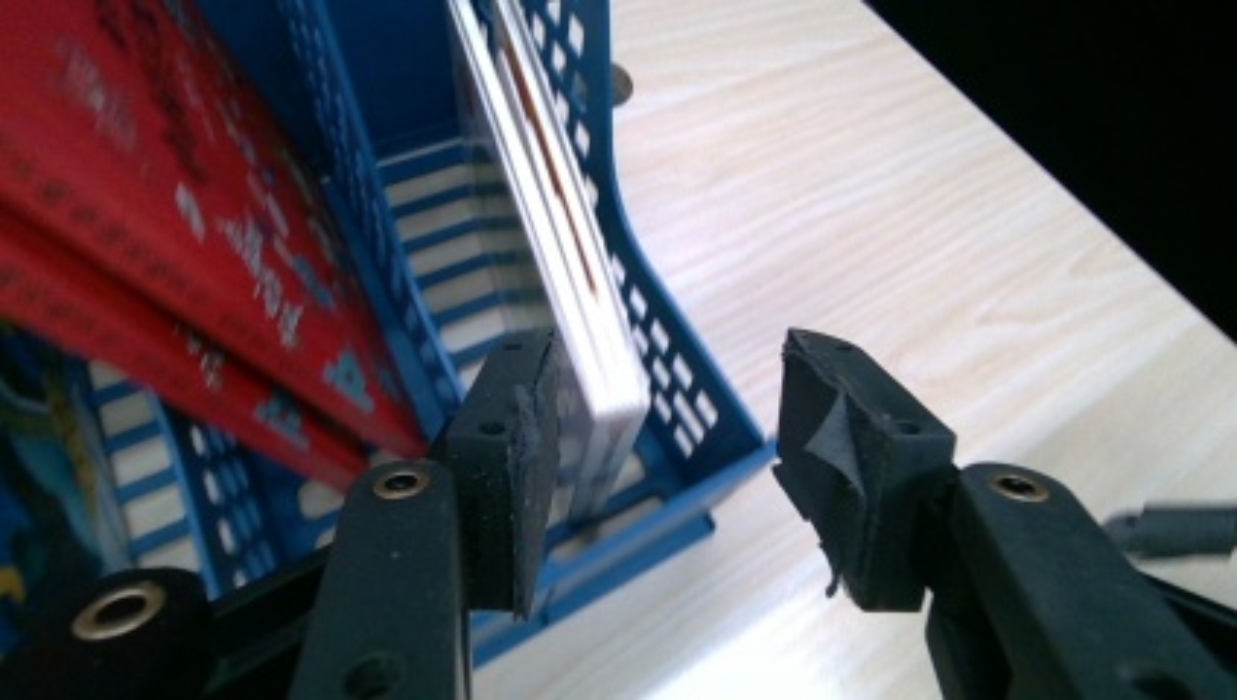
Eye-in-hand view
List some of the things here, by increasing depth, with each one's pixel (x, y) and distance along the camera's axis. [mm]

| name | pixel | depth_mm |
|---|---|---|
| red book | [45, 290] | 109 |
| red book | [129, 135] | 125 |
| white book | [605, 401] | 163 |
| blue plastic basket | [366, 88] | 318 |

